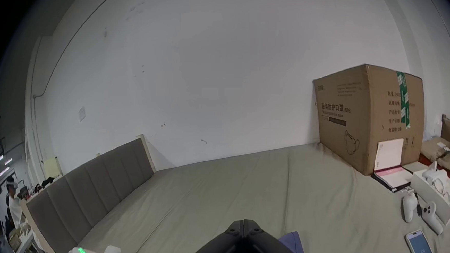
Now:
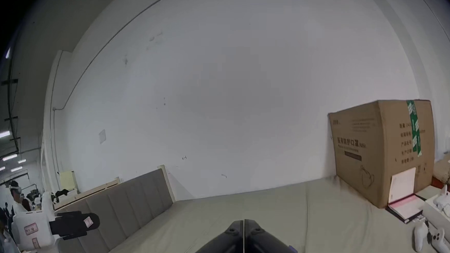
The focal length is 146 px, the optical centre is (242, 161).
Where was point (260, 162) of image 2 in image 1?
[240, 126]
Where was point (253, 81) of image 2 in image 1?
[235, 44]
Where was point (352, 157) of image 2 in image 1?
[337, 122]
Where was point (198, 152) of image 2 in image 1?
[177, 118]
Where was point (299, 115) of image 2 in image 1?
[283, 79]
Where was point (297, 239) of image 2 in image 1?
[276, 201]
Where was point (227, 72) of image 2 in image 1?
[208, 35]
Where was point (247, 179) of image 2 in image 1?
[227, 144]
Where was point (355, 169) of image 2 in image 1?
[339, 135]
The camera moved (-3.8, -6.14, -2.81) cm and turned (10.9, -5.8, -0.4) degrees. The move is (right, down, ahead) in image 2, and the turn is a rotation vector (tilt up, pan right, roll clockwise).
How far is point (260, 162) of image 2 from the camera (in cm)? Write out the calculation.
Same point in image 1: (240, 126)
Lens distortion: small
With the camera's turn undone = (240, 126) rotated by (-10.9, 5.8, 0.4) degrees = (255, 154)
Parallax in y = 154 - 162 = -8 px, too small to triangulate
Depth ≈ 114.7 cm
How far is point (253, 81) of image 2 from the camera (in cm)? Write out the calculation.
Same point in image 1: (235, 44)
Lens distortion: too large to triangulate
Depth ≈ 103.6 cm
